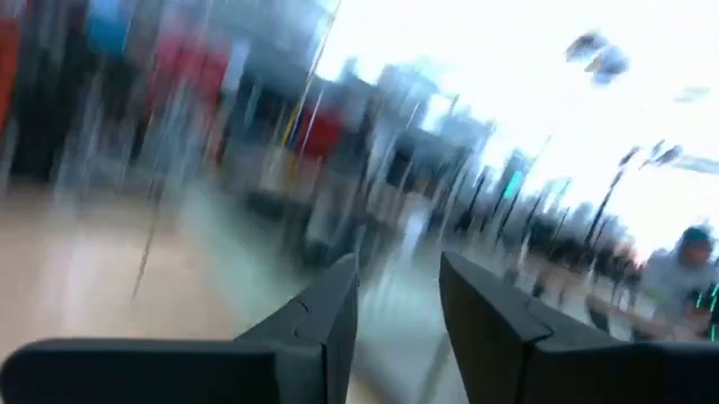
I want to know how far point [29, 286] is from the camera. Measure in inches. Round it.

13 inches.

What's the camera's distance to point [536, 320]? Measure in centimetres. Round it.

6 centimetres.

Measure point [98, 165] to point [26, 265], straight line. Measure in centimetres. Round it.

38 centimetres.

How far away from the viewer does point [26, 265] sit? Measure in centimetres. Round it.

37 centimetres.

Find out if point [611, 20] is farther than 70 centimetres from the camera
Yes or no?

Yes.

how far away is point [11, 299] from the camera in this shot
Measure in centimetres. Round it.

32 centimetres.

